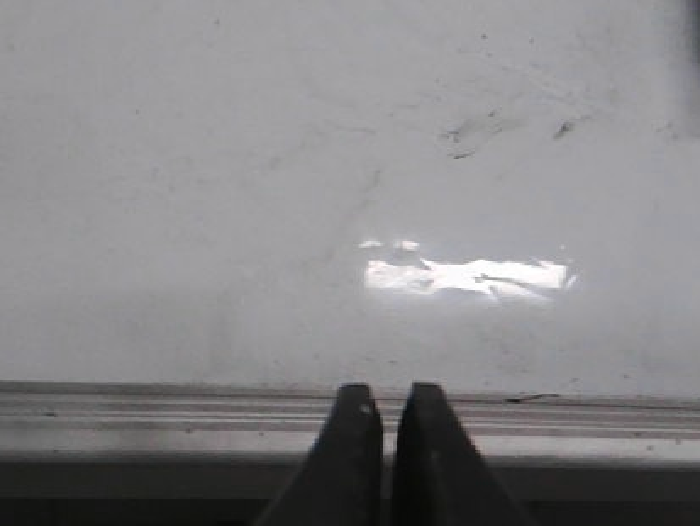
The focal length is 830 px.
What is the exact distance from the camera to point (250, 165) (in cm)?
22.0

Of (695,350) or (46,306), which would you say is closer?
(46,306)

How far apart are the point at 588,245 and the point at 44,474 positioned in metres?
0.15

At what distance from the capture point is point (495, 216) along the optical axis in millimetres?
228

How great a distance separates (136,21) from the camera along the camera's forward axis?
8.45 inches

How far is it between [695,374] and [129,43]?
0.587ft

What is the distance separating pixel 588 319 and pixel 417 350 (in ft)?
0.16

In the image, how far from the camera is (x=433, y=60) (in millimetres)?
225

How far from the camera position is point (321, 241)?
0.22m

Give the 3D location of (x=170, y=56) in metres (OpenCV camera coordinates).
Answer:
(-0.046, -0.053, 0.216)

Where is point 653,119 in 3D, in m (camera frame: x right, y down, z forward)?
(0.087, -0.041, 0.233)

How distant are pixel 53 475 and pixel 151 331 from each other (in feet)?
0.13

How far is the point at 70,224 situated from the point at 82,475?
0.201 feet

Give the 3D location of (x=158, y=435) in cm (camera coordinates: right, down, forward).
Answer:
(-4.7, 4.2, 21.5)

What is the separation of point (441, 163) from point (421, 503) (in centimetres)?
14.8

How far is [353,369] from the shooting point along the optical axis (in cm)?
22.3

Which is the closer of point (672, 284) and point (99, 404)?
point (99, 404)

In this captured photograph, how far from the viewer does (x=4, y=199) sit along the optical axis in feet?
0.69

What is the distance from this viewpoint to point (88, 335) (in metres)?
0.21

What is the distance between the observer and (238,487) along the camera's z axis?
0.22 meters
